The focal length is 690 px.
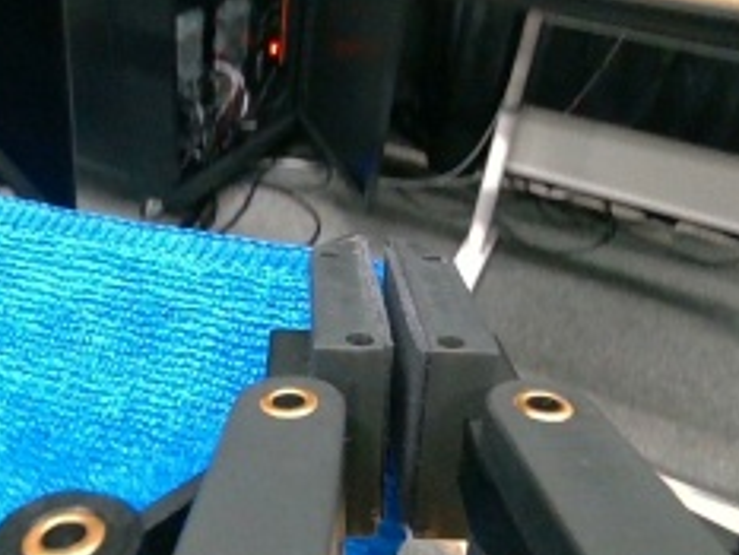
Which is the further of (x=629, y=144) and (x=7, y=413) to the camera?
(x=629, y=144)

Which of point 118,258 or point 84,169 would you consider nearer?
point 118,258

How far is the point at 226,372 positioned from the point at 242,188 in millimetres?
1760

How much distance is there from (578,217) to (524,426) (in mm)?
1918

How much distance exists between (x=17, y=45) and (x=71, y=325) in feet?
4.359

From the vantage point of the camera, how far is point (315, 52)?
182.2 centimetres

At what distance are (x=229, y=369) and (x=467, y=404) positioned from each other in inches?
2.45

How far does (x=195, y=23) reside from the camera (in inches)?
64.32

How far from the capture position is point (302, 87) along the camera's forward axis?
1.933m

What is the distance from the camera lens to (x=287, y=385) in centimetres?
7.4

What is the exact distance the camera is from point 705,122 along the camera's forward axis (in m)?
1.706

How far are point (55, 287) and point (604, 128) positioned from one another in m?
1.459

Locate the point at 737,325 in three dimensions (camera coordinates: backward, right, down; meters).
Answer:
(-1.583, 0.810, 0.105)

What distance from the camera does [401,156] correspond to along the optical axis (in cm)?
203.3

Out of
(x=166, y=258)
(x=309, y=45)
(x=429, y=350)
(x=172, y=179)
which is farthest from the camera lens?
(x=309, y=45)

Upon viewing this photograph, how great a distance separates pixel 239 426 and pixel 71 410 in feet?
0.312

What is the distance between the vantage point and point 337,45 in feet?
5.459

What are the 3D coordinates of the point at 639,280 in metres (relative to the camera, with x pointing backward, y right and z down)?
(-1.687, 0.637, 0.007)

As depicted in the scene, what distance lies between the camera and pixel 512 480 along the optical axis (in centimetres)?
6.5

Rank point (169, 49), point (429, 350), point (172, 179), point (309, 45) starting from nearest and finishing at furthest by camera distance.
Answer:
point (429, 350), point (169, 49), point (172, 179), point (309, 45)

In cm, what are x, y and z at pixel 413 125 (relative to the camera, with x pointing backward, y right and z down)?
(-197.2, 12.2, -43.3)

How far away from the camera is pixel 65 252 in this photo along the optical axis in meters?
0.149

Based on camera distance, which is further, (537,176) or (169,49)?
(537,176)
